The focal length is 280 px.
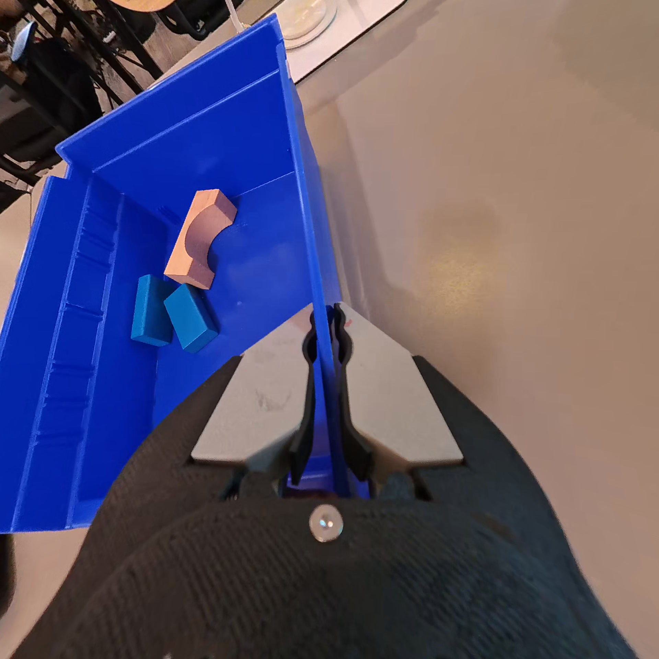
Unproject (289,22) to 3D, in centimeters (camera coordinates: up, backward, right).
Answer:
(37.9, -34.2, -5.0)

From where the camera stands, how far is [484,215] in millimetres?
201

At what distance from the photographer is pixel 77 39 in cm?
196.9

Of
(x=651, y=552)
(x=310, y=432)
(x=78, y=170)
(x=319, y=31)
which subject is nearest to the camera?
(x=310, y=432)

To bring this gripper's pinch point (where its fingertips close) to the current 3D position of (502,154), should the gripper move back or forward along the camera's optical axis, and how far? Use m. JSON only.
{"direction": "forward", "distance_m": 0.058}

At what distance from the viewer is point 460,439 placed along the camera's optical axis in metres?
0.069

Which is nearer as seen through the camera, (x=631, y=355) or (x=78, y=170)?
(x=631, y=355)

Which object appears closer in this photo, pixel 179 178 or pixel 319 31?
pixel 179 178

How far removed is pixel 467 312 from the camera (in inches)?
7.30

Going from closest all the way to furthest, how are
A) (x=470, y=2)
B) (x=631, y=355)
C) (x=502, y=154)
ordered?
1. (x=631, y=355)
2. (x=502, y=154)
3. (x=470, y=2)

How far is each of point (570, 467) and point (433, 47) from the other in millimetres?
366

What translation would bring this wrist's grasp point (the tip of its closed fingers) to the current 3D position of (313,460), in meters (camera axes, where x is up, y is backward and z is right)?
(-0.099, -0.026, -0.010)

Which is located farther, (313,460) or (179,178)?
(179,178)

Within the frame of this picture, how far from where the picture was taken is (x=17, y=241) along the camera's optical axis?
436 millimetres

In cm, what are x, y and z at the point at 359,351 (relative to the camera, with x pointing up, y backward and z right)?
(-0.8, -9.7, 1.1)

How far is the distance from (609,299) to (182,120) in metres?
0.323

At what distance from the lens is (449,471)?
0.062 metres

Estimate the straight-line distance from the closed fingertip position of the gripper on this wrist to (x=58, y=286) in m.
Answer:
0.210

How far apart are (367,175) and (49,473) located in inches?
12.56

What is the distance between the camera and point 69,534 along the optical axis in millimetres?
238

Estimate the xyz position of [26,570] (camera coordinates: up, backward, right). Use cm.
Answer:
(-21.1, -24.2, -26.5)

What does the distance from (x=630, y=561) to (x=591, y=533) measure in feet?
0.051

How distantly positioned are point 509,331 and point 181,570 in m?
0.192

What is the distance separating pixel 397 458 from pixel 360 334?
0.050 m

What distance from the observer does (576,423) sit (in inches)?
5.91

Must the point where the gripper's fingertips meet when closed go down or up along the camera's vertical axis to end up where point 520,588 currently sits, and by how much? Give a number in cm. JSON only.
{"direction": "down", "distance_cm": 5.4}

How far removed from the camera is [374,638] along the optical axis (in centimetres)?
3.8
